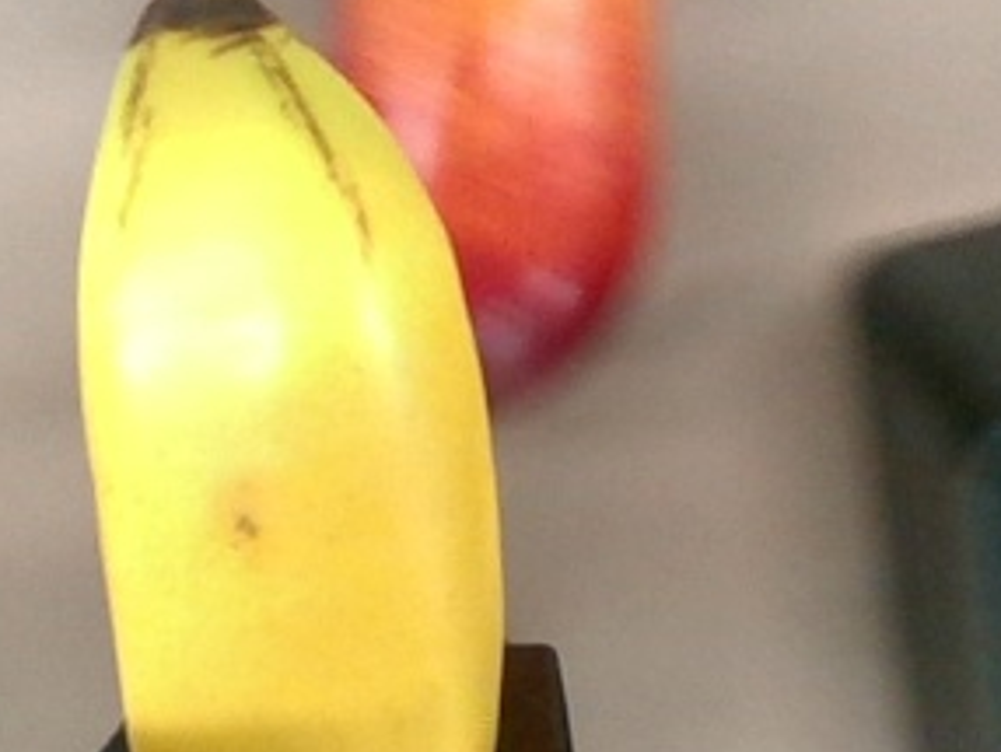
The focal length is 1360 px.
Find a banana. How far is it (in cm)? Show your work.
Pixel: (285, 417)
Endpoints: (98, 535), (494, 487)
Size in pixels = sqrt((494 - 98)**2 + (535 - 487)**2) = 399 px
Real size ~ 3.4 cm
Distance from the camera = focal length * real size / size in pixels = 1360 * 3.4 / 399 = 11.6 cm
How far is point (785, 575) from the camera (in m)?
0.34
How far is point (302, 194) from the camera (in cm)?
10.8
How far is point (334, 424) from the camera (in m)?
0.11
